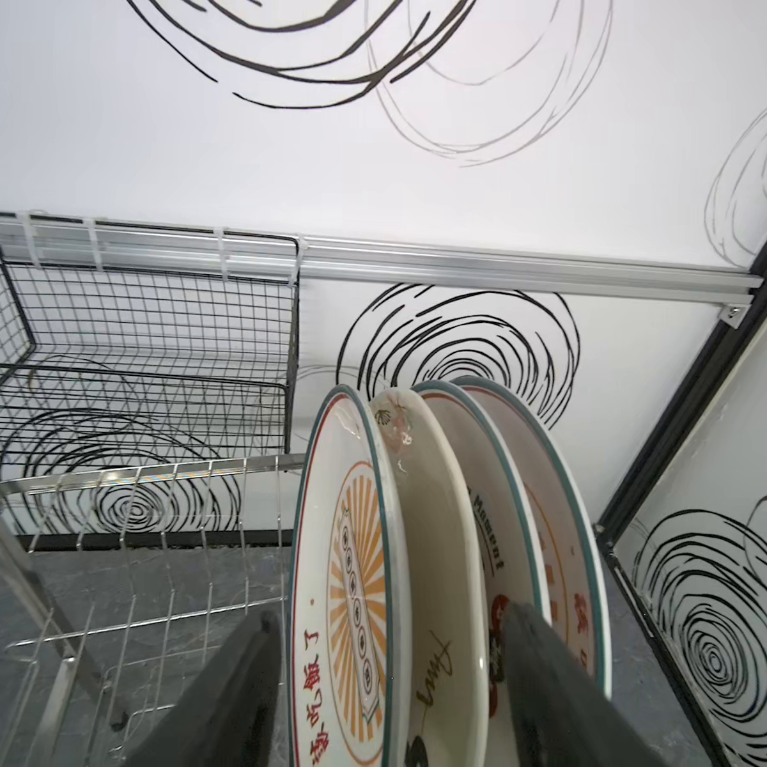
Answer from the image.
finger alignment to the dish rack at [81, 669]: left by 27 centimeters, then down by 29 centimeters
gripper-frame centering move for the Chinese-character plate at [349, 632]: left by 2 centimeters, then down by 12 centimeters
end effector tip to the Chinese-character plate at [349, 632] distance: 14 centimeters
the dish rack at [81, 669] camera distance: 37 centimeters
